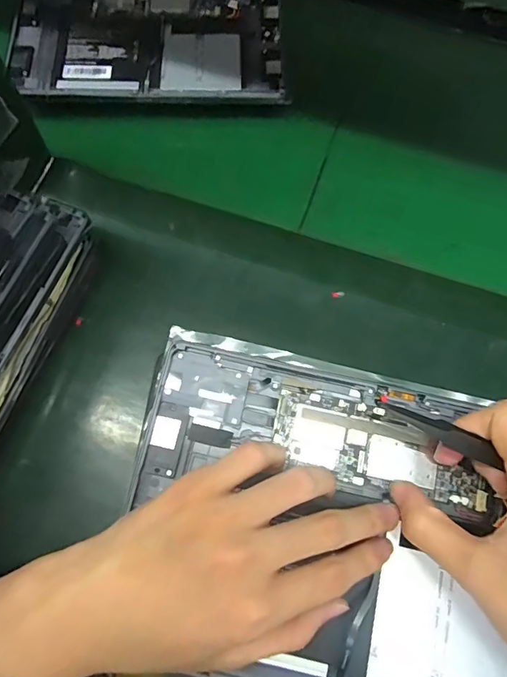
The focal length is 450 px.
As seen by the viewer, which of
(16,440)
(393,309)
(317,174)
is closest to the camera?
(16,440)

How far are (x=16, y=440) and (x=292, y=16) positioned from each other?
18.36 inches

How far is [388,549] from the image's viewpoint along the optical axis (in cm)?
23.6

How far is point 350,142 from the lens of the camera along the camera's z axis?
1.430 feet

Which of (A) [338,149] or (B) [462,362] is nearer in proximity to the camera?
(B) [462,362]

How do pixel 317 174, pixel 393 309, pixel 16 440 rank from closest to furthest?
pixel 16 440 → pixel 393 309 → pixel 317 174

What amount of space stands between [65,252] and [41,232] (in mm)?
25

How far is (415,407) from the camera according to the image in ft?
0.855

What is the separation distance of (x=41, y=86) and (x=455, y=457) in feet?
1.494

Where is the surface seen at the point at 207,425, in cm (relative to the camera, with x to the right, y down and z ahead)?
(-2.6, 5.0, 25.8)

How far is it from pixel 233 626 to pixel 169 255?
25.9cm

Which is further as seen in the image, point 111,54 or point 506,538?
point 111,54

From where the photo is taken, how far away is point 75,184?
38.4cm

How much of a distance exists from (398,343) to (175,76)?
31.8 centimetres

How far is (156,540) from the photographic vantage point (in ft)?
0.661

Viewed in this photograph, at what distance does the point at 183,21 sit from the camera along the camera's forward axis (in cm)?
44.8

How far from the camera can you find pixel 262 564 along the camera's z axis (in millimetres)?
189

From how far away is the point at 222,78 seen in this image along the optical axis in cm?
41.9

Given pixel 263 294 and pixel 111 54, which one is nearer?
pixel 263 294

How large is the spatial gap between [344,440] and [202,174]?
27.1cm

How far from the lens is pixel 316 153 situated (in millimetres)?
423

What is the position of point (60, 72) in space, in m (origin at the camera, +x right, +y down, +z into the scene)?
(-0.177, -0.244, 0.416)

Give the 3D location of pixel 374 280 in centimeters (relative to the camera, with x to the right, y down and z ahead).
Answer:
(10.0, -4.7, 36.7)
